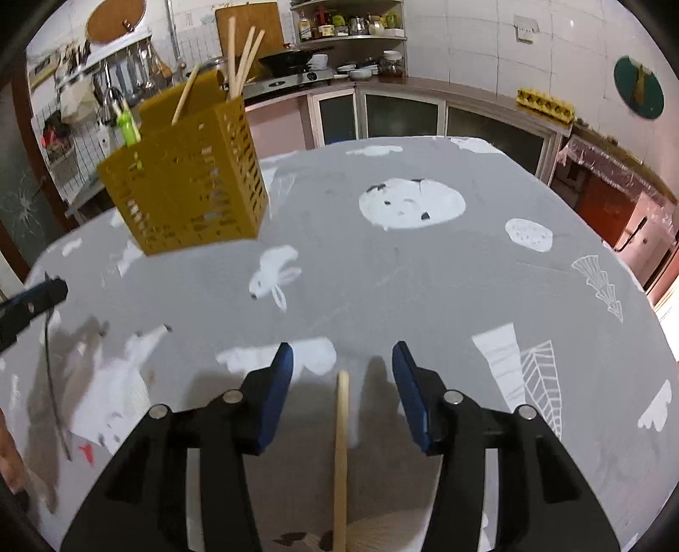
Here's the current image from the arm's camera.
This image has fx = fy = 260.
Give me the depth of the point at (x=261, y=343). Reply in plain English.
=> About 0.164 meters.
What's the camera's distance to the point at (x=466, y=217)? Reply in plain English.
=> It's 0.232 meters away.
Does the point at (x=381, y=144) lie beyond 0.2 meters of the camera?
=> yes
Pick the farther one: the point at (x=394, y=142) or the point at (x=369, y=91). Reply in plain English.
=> Farther: the point at (x=369, y=91)
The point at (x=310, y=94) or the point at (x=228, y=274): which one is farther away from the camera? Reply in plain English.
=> The point at (x=310, y=94).
